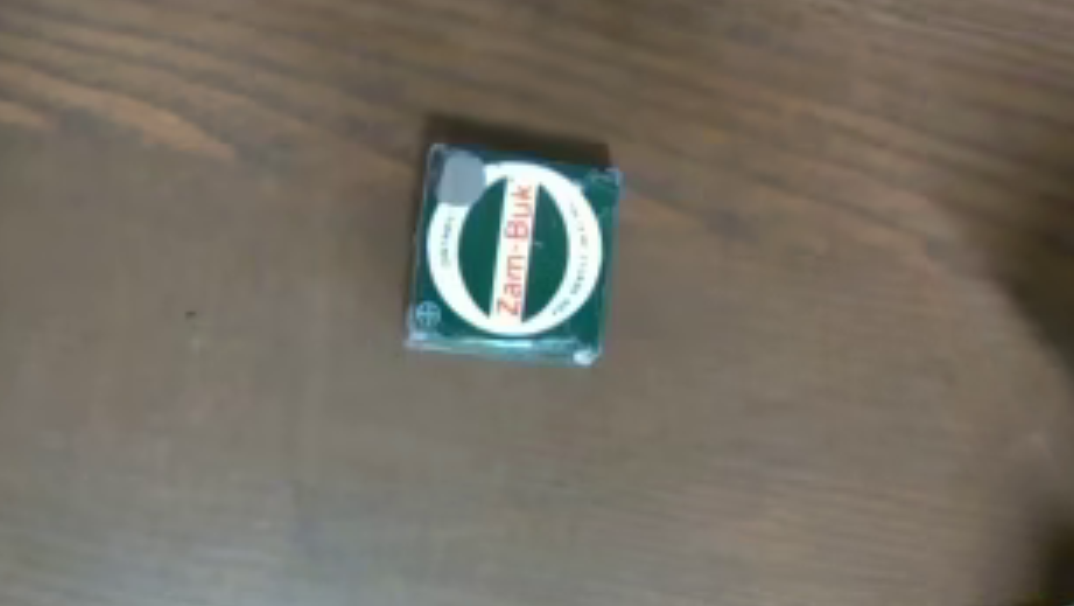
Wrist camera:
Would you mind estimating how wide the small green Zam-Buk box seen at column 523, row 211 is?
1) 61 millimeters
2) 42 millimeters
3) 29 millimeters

1

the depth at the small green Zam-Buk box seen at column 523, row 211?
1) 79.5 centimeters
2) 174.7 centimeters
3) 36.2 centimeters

3

